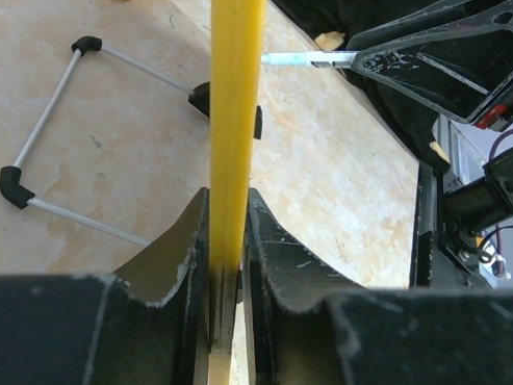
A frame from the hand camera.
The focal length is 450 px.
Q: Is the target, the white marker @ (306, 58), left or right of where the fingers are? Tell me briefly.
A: Measured against the claw, the white marker @ (306, 58) lies right.
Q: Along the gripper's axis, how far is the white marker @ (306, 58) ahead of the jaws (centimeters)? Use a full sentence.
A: Along the gripper's pointing direction, the white marker @ (306, 58) lies ahead of the fingertips by 12 cm.
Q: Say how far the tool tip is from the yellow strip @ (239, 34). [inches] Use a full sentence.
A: The separation between the fingertips and the yellow strip @ (239, 34) measures 4 in.
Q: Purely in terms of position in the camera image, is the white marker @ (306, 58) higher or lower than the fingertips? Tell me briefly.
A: In the camera image, the white marker @ (306, 58) appears higher than the fingertips.
